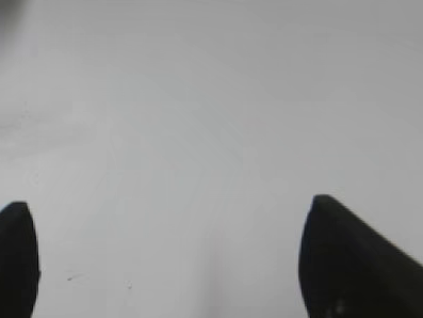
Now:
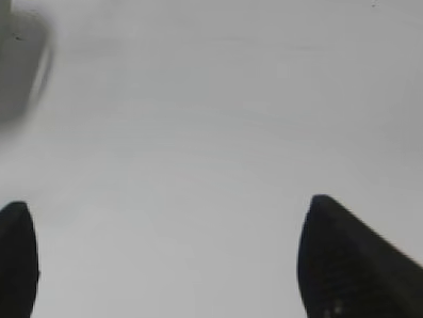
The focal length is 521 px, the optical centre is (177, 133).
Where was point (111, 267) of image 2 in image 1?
[122, 200]
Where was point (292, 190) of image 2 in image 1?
[322, 103]
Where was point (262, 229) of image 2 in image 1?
[285, 153]
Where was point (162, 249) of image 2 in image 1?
[175, 178]
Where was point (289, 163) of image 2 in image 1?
[321, 68]
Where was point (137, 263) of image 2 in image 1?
[150, 194]
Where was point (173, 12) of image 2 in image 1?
out of view
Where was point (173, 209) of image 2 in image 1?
[186, 130]
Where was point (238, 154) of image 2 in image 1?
[261, 57]
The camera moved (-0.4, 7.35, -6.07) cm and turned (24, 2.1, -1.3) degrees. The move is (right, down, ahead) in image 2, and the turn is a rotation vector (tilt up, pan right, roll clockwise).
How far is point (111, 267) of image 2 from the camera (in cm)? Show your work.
Same point in image 1: (122, 200)
Lens distortion: small
Corrected for the turn = (122, 200) rotated by (-24, -2.1, 1.3) degrees = (87, 449)
Parallax in y = 449 - 267 = 182 px
Pixels from centre = 449 - 133 = 316 px
Depth = (focal length · move down - pixels from centre · move ahead) / parallax = (521 · 7.35 - 316 · (-6.07)) / 182 = (3829.35 - (-1918.12)) / 182 = 5747.47 / 182 = 31.6 cm
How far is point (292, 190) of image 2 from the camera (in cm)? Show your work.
Same point in image 1: (322, 103)
Lens distortion: small
Corrected for the turn = (322, 103) rotated by (-24, -2.1, 1.3) degrees = (309, 333)
Parallax in y = 333 - 190 = 143 px
Pixels from centre = 333 - 133 = 200 px
Depth = (focal length · move down - pixels from centre · move ahead) / parallax = (521 · 7.35 - 200 · (-6.07)) / 143 = (3829.35 - (-1214)) / 143 = 5043.35 / 143 = 35.3 cm
